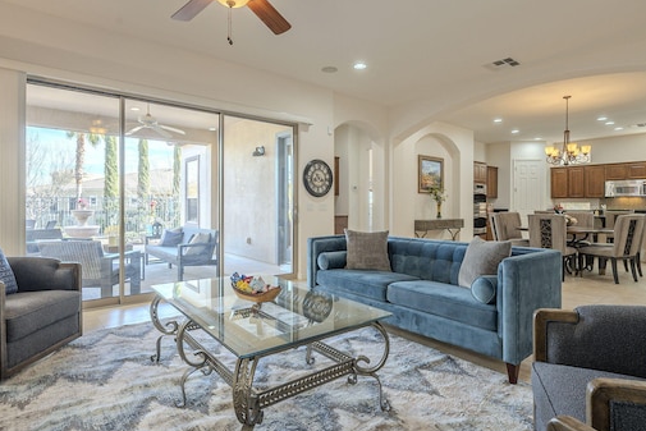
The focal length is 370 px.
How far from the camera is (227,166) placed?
6.52m

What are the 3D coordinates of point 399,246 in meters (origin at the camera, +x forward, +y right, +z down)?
(3.95, 0.83, 0.33)

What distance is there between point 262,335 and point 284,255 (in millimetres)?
4190

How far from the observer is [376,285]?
130 inches

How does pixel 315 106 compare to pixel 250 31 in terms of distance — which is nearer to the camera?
pixel 250 31

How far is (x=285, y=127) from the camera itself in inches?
229

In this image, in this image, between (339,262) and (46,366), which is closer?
(46,366)

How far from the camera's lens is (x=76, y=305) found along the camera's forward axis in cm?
291

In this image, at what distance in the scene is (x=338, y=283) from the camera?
3.69 m

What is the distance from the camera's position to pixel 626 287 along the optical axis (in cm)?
504

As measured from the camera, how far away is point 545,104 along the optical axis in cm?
642

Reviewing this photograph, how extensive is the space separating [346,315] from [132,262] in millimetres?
3147

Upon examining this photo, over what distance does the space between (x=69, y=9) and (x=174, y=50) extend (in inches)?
40.7

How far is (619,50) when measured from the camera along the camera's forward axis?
399cm

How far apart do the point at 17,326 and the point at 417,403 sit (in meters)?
2.51

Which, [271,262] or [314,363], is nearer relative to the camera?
[314,363]

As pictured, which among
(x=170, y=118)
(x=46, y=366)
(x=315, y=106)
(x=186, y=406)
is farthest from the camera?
(x=315, y=106)

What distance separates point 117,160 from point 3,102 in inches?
42.3

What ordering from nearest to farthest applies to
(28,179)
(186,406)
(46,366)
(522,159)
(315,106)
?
(186,406) < (46,366) < (28,179) < (315,106) < (522,159)

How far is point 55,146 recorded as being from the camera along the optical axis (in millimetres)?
3883

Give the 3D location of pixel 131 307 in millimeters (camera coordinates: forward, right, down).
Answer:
(4061, -2088, 1002)

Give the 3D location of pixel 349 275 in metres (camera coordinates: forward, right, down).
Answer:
(3.61, 0.26, 0.59)

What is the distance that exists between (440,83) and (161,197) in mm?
4249
